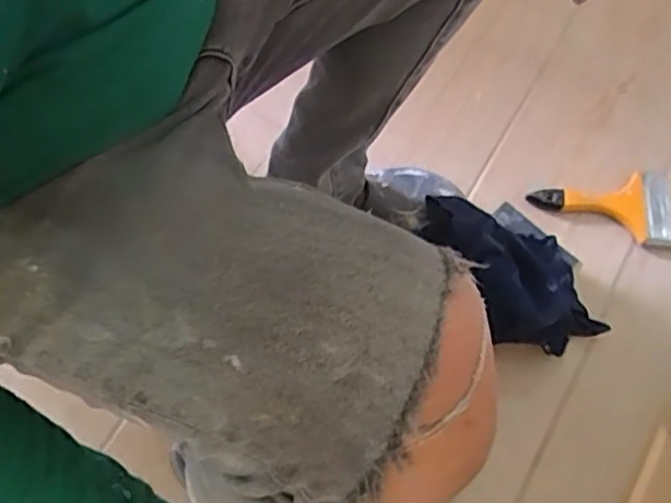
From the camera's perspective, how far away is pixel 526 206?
0.845m

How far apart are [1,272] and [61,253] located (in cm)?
3.9

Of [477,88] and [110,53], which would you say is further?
[477,88]

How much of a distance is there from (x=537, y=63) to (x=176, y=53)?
25.22 inches

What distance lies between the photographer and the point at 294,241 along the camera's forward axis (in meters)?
0.285

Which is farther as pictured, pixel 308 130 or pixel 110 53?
pixel 308 130

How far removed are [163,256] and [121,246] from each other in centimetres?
2.6

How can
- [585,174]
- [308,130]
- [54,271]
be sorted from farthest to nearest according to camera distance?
[585,174] → [308,130] → [54,271]

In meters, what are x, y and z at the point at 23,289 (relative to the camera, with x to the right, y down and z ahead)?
(-0.157, 0.019, 0.322)

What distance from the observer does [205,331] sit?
0.278m

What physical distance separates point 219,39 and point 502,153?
523 mm

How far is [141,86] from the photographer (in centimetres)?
37.4

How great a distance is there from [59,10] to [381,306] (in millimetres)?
197

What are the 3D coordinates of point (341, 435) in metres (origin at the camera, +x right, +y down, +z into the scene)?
(0.002, 0.073, 0.266)

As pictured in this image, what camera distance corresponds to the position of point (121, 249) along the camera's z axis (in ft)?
0.999

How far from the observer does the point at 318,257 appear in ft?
0.910

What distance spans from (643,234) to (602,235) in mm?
43

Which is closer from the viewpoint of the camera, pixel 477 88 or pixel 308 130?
pixel 308 130

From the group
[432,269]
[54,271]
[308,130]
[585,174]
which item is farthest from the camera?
[585,174]

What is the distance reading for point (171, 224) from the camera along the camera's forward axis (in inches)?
11.97

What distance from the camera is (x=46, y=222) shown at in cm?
33.2

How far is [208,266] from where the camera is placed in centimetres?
28.5

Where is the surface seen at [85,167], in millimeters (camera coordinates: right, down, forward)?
(-137, -46, 353)
